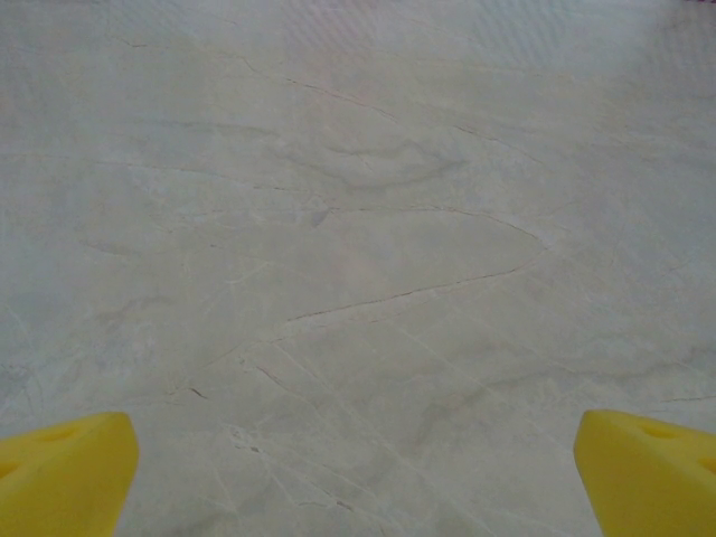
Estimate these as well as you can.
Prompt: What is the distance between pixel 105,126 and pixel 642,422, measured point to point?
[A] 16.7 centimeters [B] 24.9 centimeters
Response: [B]

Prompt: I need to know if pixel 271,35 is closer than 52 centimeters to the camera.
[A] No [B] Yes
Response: [B]

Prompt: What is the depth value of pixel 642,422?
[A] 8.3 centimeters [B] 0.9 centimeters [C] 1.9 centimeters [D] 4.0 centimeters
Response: [A]

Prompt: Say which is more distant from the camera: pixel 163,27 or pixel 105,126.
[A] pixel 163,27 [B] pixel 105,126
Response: [A]

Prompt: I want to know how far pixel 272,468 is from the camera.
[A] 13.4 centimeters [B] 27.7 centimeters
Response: [A]

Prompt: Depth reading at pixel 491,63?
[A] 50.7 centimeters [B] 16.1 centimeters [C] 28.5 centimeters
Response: [C]

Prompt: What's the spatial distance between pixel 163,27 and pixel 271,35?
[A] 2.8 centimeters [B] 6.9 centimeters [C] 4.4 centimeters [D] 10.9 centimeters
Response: [B]

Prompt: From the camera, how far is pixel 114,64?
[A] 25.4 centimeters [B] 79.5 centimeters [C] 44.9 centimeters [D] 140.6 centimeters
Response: [A]

